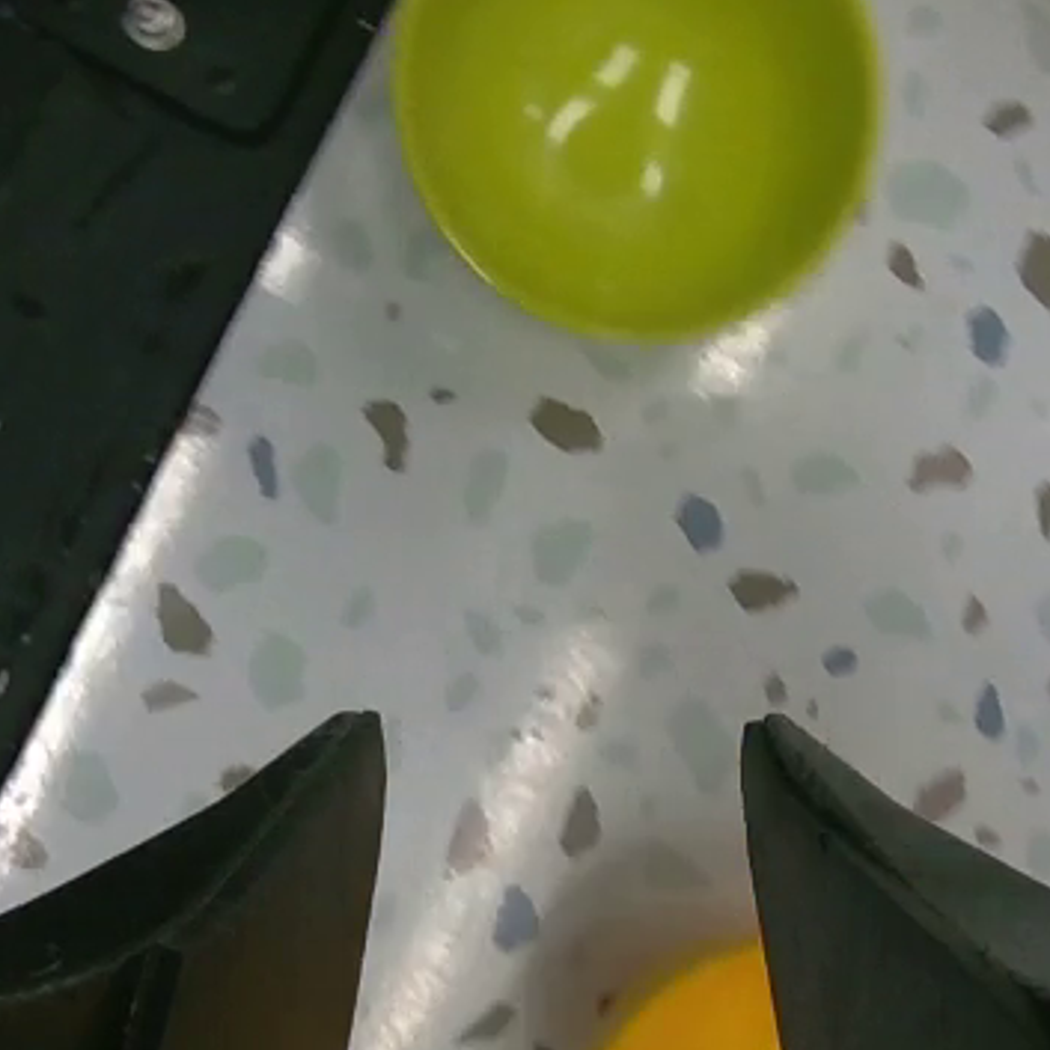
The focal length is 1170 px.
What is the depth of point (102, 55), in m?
0.286
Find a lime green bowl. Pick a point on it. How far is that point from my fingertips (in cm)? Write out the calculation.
Where the fingertips would meet: pixel (556, 742), depth ~ 14.9 cm
Lime green bowl: pixel (641, 78), depth ~ 29.2 cm
Ahead = object depth - fingertip depth = 29.2 - 14.9 = 14.3 cm
Right of the fingertips ~ 2.0 cm
Down from the fingertips ~ -14.9 cm
Total distance = sqrt(ahead**2 + right**2 + down**2) = sqrt(14.3**2 + 2.0**2 + (-14.9)**2) = 20.7 cm
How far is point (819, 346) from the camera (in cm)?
32.7
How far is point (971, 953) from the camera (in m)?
0.076
